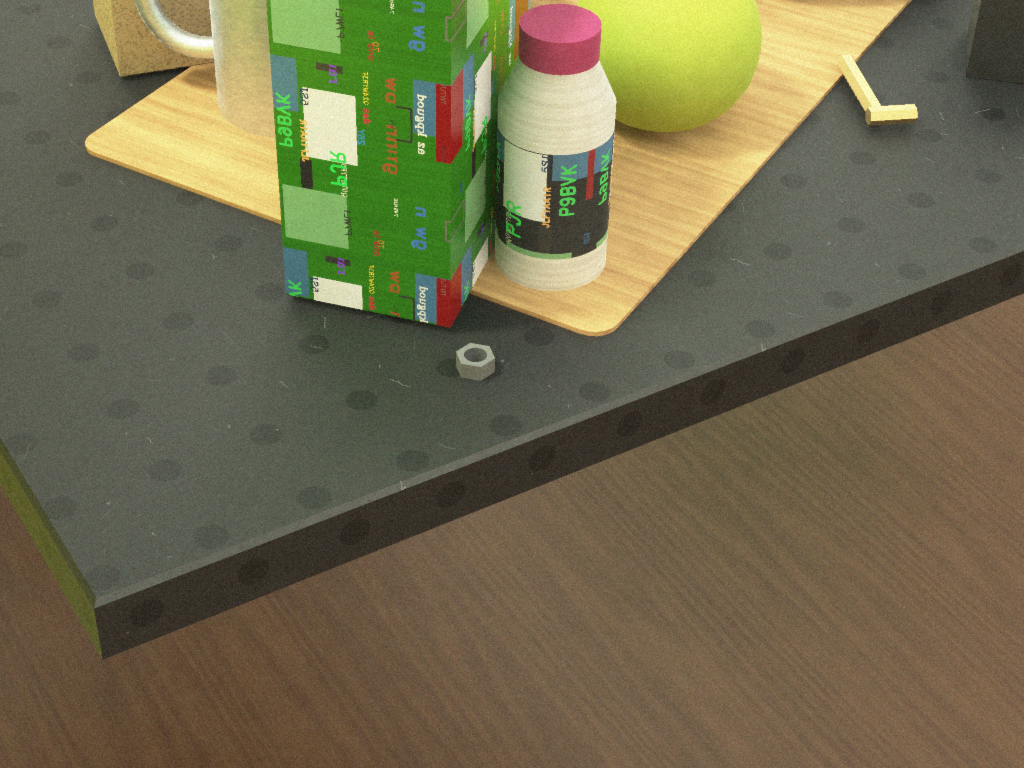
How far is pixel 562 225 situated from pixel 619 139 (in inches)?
4.75

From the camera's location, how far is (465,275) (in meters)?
0.703

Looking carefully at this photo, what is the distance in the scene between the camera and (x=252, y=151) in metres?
0.792

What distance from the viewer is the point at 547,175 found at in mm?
685

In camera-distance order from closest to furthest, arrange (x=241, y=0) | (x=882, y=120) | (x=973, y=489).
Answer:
(x=241, y=0)
(x=882, y=120)
(x=973, y=489)

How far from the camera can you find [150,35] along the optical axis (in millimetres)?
830

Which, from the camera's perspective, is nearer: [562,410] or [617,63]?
[562,410]

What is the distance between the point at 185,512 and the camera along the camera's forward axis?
0.619 m

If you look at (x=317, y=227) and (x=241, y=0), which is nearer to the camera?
(x=317, y=227)

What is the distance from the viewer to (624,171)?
2.580ft

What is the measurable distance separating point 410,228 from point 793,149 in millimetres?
214

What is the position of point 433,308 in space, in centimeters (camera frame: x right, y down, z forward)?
(-3.0, -2.8, 69.4)

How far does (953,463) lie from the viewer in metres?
1.836

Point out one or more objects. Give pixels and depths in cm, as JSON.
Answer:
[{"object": "bottle", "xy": [554, 153], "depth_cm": 67.9}]

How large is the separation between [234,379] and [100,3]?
0.864 feet

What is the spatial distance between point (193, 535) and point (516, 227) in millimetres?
181

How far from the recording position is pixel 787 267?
0.738 m

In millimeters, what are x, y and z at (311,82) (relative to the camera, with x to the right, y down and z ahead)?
(-70, -106, 648)
